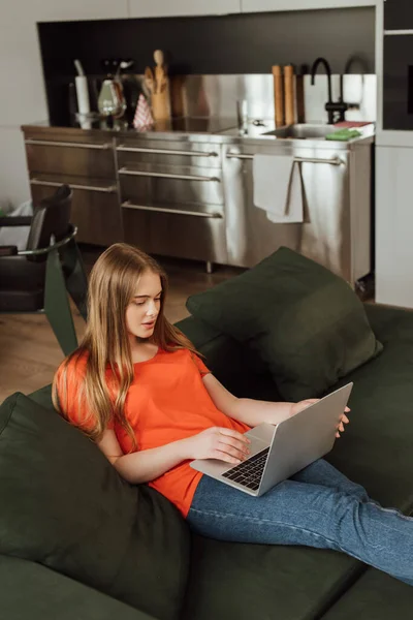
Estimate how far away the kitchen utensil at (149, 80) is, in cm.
511.3
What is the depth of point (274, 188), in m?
4.281
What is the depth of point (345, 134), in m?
4.082
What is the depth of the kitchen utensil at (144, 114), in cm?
499.2
